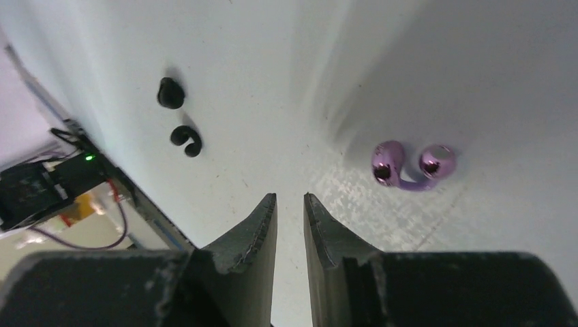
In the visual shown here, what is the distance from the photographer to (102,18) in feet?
0.768

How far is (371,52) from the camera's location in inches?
4.24

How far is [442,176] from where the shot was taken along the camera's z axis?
10.9 cm

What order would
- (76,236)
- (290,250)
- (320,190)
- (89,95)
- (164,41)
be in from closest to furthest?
(320,190) → (164,41) → (290,250) → (89,95) → (76,236)

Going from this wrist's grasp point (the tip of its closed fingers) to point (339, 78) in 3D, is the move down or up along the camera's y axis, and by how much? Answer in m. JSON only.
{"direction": "up", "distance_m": 0.053}

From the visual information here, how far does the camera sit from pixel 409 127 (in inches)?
4.47

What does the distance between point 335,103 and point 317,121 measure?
0.052 feet

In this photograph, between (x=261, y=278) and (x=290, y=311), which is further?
(x=290, y=311)

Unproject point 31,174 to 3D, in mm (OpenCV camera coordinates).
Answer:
(-394, 14, 440)

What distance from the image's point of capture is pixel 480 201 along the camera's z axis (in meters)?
0.111

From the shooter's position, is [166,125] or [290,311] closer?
[166,125]

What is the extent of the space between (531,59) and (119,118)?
375 mm

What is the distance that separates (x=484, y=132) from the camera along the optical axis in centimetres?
9.7

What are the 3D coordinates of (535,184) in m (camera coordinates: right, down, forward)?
(0.080, 0.006, 0.095)

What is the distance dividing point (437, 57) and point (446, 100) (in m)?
0.015

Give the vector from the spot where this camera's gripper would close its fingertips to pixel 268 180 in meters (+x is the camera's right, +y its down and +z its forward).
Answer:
(-0.015, -0.006, 0.052)

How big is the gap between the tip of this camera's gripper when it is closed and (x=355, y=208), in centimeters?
3.7

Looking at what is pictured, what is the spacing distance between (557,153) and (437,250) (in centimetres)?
6.8

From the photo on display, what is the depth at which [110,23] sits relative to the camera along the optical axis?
0.229m

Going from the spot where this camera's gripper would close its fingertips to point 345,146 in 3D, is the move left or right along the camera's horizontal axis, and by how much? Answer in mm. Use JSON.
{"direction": "right", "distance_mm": 26}

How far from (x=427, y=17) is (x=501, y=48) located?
23 mm

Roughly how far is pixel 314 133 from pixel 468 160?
0.070 m

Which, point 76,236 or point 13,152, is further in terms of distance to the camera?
point 76,236

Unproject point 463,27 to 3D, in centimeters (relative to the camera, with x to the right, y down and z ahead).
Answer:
(5.1, -4.1, 8.6)

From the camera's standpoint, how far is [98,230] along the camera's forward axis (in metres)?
1.068

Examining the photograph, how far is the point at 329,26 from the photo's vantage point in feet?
0.370

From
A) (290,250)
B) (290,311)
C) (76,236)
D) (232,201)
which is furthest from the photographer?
(76,236)
